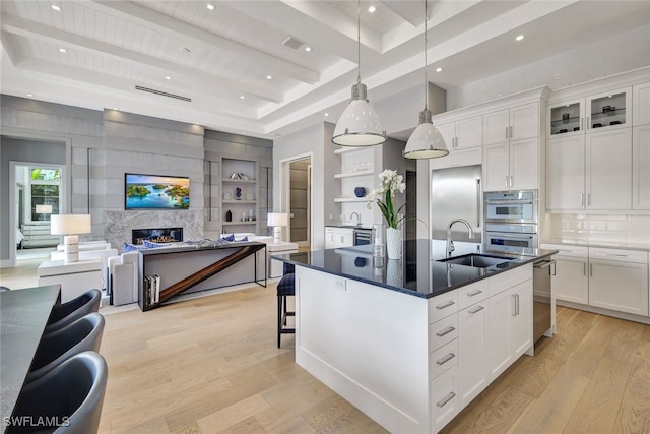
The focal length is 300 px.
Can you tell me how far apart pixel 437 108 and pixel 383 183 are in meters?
3.43

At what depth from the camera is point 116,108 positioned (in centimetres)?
646

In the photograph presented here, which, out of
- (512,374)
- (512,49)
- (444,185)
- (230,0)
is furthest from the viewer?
(444,185)

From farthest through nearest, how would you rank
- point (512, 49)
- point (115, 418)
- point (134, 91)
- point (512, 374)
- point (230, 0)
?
point (134, 91) > point (512, 49) > point (230, 0) > point (512, 374) > point (115, 418)

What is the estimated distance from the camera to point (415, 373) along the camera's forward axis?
159 centimetres

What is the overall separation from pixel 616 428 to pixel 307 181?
902 cm

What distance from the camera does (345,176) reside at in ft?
22.7

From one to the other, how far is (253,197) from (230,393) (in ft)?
24.4

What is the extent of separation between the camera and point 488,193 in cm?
438

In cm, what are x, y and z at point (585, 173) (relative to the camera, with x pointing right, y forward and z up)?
(324, 374, 54)

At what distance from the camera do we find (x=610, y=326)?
3.24 m

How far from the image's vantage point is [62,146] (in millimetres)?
7246

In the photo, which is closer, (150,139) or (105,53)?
(105,53)

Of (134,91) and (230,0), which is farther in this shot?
(134,91)

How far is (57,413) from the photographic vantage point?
109 centimetres

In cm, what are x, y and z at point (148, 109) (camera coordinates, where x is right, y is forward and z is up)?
(-396, 676, 242)

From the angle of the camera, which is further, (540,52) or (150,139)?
(150,139)

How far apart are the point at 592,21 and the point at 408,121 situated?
2464 mm

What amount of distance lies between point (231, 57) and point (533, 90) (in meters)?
4.45

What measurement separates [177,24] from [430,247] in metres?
4.12

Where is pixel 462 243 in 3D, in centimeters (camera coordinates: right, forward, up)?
(150, 327, -29)

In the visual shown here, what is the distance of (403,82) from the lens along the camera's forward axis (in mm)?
4832

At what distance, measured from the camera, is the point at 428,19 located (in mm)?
3609
